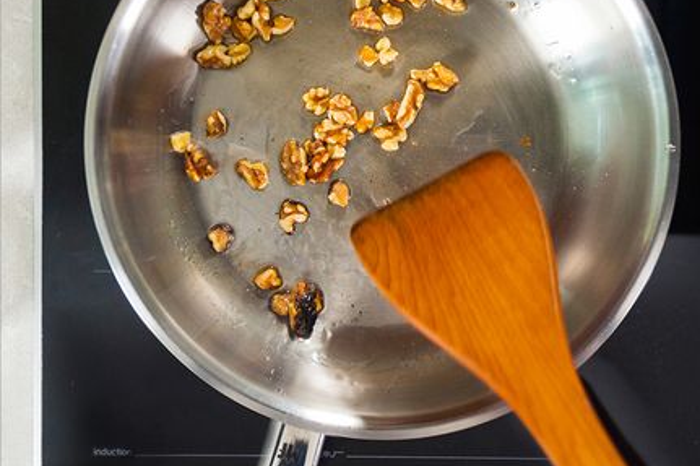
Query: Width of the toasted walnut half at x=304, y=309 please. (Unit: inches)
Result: about 0.6in
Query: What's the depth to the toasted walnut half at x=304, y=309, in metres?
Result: about 0.698m
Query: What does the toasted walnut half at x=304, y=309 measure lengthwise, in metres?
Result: about 0.026m
